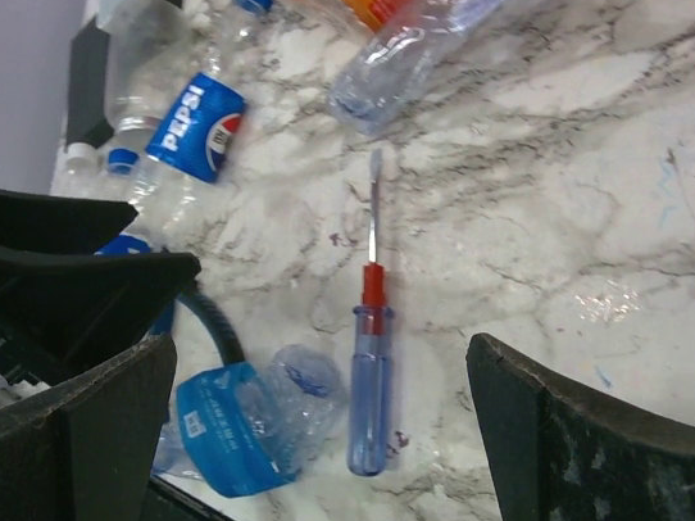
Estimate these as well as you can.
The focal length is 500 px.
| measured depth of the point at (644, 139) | 0.23 m |
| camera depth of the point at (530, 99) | 0.27 m |
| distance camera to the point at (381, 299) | 0.29 m |
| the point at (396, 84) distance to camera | 0.30 m |
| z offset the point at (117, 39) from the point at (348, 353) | 0.16 m |
